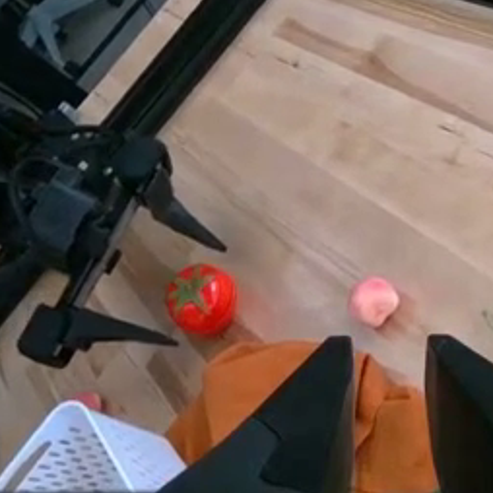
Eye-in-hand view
Compared with the right side of the image, does the left side show more or less of the white perforated plastic container at column 72, row 439?
a) more
b) less
a
If the image were flipped vertically, which would be further left, the small pink fruit at column 373, row 297 or the tomato at column 200, row 294?
a) the tomato
b) the small pink fruit
a
If the column index for the tomato at column 200, row 294 were accidentally copied from the small pink fruit at column 373, row 297, would it be too large or too small, with columns numbered left to right?
a) too large
b) too small
a
